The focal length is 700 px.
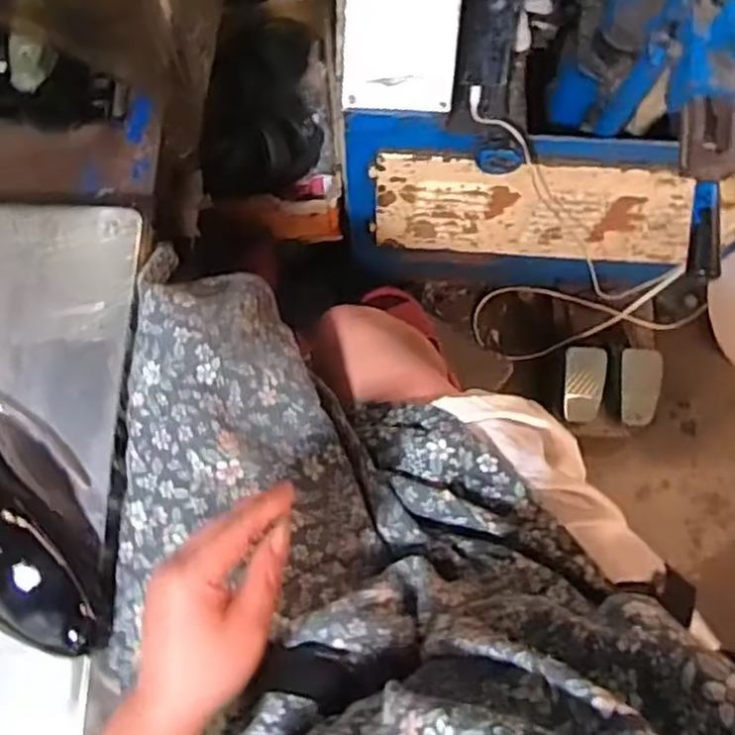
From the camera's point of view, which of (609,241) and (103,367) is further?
(609,241)

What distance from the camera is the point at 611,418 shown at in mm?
1327

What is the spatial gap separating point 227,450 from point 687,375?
1144 millimetres

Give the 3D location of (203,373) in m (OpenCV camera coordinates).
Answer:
(-0.135, 0.005, 0.575)

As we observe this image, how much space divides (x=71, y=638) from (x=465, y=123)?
705 mm

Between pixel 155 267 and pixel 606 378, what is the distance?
37.10 inches

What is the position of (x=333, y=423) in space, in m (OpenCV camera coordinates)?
(-0.031, 0.050, 0.628)

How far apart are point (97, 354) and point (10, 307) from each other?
89mm

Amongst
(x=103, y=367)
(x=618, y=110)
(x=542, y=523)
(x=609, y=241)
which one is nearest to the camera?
(x=542, y=523)

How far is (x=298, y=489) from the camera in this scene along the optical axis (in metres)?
0.60

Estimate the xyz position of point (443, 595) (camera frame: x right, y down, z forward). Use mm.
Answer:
(52, 156, 477)

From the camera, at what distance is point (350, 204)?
1086mm

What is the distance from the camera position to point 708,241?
573 millimetres

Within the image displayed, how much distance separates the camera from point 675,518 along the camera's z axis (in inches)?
54.13

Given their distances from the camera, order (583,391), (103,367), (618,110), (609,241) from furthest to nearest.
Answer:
(583,391) > (609,241) > (618,110) > (103,367)

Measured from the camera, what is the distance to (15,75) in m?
0.71

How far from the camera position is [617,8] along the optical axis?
76.7 cm

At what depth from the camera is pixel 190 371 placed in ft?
1.88

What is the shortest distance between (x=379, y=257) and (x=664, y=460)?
27.70 inches

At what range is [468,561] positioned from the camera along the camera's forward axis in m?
0.53

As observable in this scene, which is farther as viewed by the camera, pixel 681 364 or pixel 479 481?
pixel 681 364

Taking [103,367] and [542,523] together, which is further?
[103,367]

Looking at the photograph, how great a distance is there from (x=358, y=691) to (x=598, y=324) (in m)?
1.08
